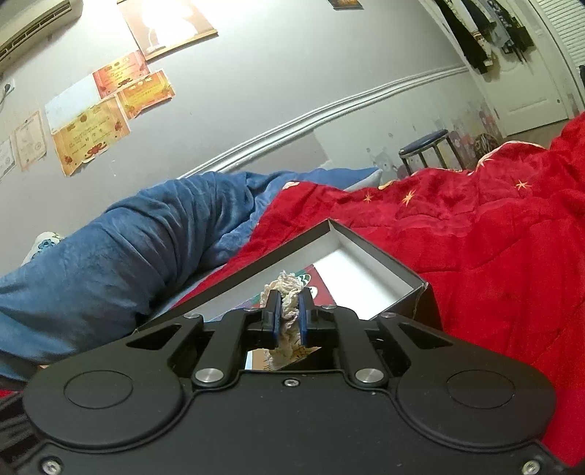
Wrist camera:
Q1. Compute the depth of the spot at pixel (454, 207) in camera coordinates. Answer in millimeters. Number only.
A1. 267

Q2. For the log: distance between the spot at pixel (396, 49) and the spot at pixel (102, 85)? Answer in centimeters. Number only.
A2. 197.6

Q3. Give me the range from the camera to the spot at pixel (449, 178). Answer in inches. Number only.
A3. 12.7

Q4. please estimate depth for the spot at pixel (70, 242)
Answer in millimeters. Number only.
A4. 474

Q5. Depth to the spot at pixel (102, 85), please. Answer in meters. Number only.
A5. 0.980

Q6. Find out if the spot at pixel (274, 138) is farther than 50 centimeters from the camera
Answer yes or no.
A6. yes

